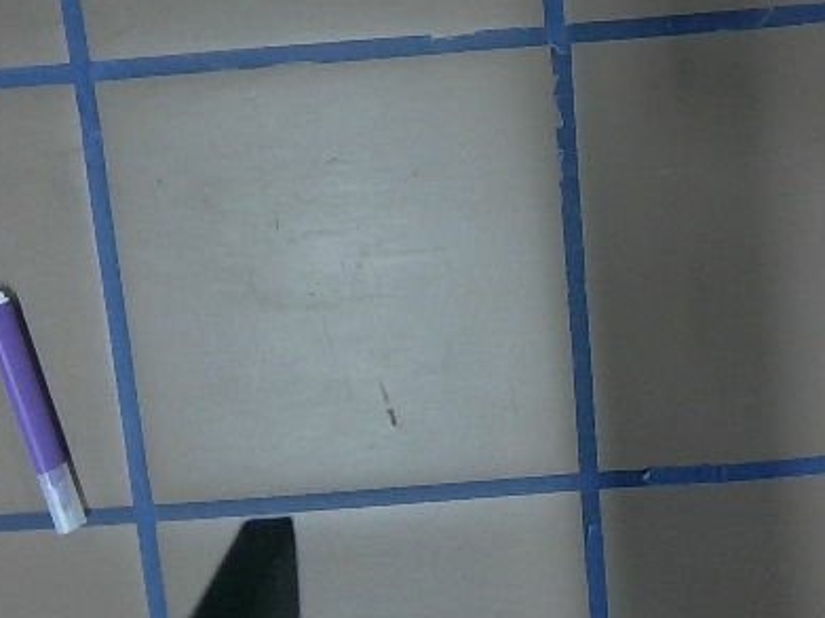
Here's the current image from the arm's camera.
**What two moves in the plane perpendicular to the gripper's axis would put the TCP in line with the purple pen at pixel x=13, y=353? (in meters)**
left: 0.273 meters, down: 0.069 meters

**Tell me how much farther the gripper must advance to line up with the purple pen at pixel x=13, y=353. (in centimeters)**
33.6 centimeters

